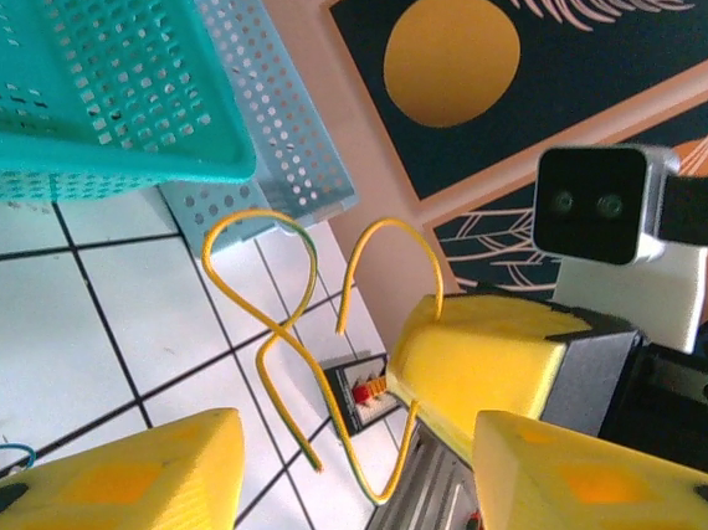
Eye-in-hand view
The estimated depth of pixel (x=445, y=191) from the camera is 0.675 metres.
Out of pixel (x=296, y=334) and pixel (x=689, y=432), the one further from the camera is pixel (x=296, y=334).
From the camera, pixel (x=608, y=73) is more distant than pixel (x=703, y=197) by 0.431 metres.
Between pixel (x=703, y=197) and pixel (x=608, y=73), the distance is 0.517 metres.
